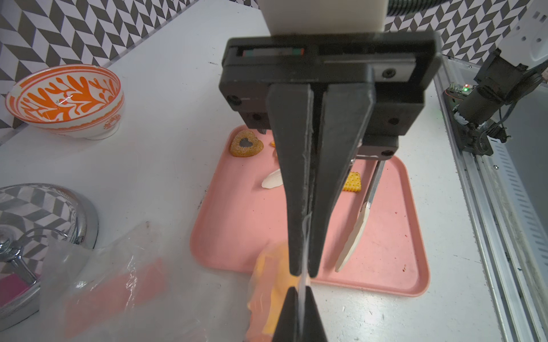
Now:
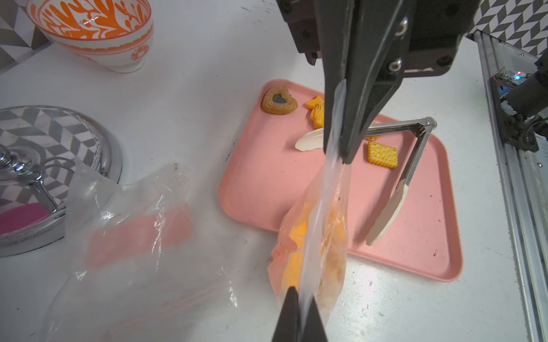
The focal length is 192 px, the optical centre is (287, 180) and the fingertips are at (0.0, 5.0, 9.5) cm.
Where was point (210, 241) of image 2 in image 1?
[184, 291]
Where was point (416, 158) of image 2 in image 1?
[376, 181]
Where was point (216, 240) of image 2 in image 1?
[191, 289]
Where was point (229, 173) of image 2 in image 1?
[200, 221]
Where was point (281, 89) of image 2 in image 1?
[247, 134]
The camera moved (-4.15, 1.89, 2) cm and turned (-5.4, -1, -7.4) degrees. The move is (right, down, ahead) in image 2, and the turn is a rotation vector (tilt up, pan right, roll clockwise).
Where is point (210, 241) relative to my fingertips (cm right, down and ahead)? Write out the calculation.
In image 1: (184, 291)
Lens distortion: small
Corrected for the turn = (184, 291) rotated by (5.4, 1, 7.4) degrees = (181, 254)
Parallax in x = 181 - 210 = -29 px
Pixels from centre = 181 - 287 = -106 px
Depth = (focal length * move right - pixels from centre * move ahead) / parallax = (192 * (-4.15) - (-106) * 2) / (-29) = (-796.8 - (-212)) / (-29) = -584.8 / (-29) = 20.2 cm
Right of the camera ≈ -8.2 cm
Down from the camera ≈ 6.0 cm
Offset = (right, down, depth) - fingertips = (-8.2, 6.0, 20.2) - (0.0, 5.0, 9.5) = (-8.2, 1.0, 10.7) cm
Is that point where the fingertips would close? no
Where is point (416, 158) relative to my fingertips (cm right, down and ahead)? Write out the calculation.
In image 1: (376, 181)
Lens distortion: small
Corrected for the turn = (376, 181) rotated by (5.4, 1, 7.4) degrees = (380, 175)
Parallax in x = 380 - 416 = -36 px
Pixels from centre = 380 - 287 = 93 px
Depth = (focal length * move right - pixels from centre * move ahead) / parallax = (192 * (-4.15) - 93 * 2) / (-36) = (-796.8 - 186) / (-36) = -982.8 / (-36) = 27.3 cm
Right of the camera = (x - centre x) * depth / focal length = (416 - 287) * 27.3 / 192 = 18.3 cm
Down from the camera = (y - centre y) * depth / focal length = (158 - 180) * 27.3 / 192 = -3.1 cm
Offset = (right, down, depth) - fingertips = (18.3, -3.1, 27.3) - (0.0, 5.0, 9.5) = (18.3, -8.1, 17.8) cm
Is that point where the fingertips would close? no
